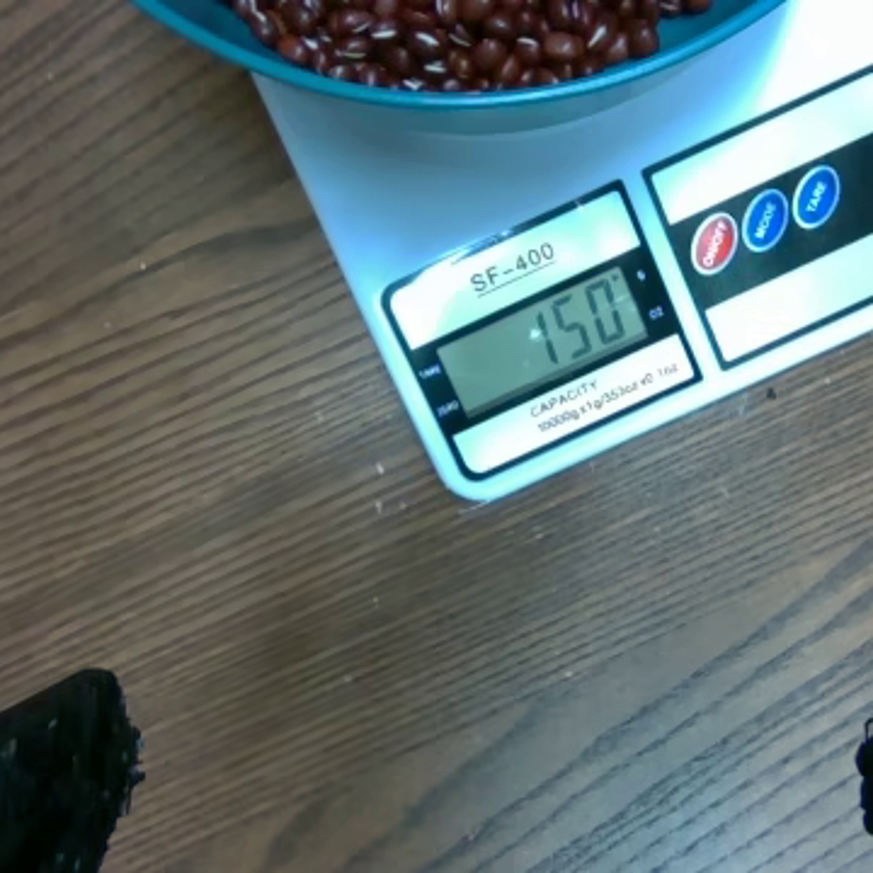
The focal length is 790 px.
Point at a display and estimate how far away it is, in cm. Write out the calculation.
Location: (580, 323)
Edge pixels: (451, 381), (633, 301)
Size in the image = √((633 - 451)² + (381 - 301)²) = 199 px
Real size ≈ 5.2 cm
Distance from the camera = focal length × real size / size in the image = 790 × 5.2 / 199 = 20.6 cm
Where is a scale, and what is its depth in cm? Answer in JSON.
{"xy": [607, 263], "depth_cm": 20.3}
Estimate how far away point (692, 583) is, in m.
0.226
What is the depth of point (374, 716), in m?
0.228
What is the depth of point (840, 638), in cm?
22.7
